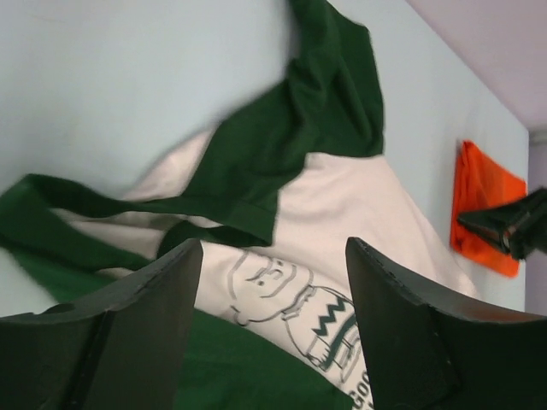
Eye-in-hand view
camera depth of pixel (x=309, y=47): 14 in
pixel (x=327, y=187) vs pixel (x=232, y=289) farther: pixel (x=327, y=187)
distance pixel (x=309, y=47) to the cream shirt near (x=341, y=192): 6 in
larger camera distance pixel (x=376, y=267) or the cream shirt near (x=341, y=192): the cream shirt near (x=341, y=192)
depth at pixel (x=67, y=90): 10 in
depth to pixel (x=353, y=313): 15 in
